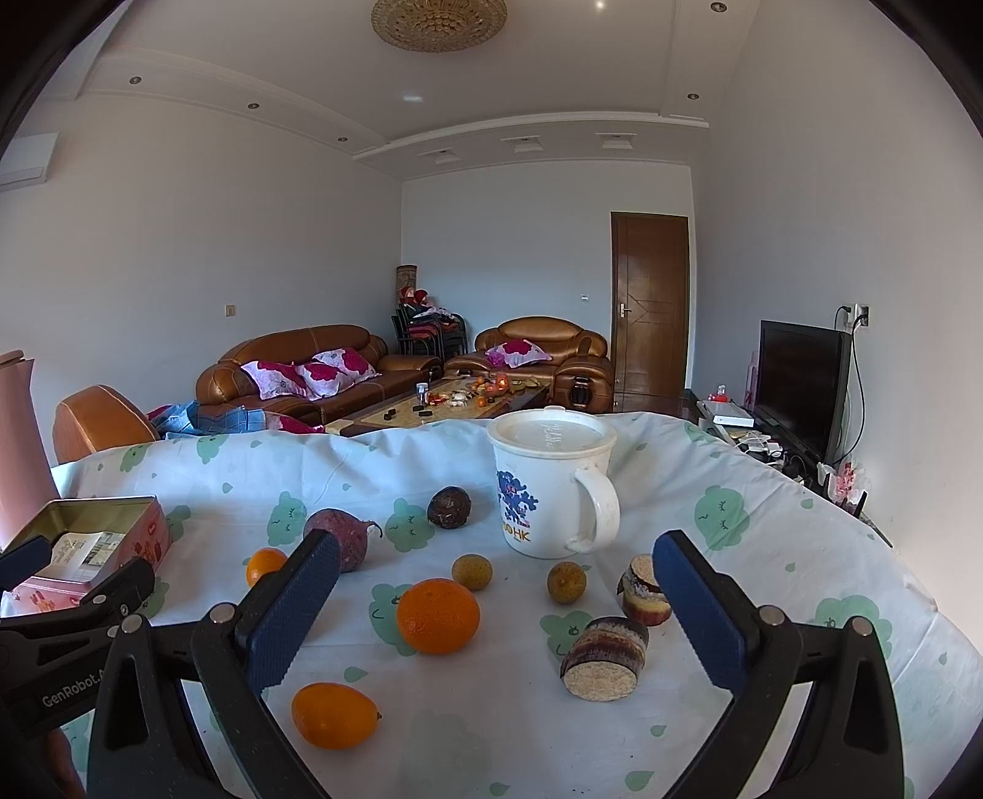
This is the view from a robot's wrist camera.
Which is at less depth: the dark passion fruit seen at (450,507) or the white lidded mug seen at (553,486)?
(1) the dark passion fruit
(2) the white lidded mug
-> 2
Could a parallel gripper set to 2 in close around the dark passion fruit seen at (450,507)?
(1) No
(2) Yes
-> 2
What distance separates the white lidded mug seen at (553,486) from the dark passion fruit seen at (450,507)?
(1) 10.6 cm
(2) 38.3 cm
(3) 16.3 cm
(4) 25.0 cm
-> 1
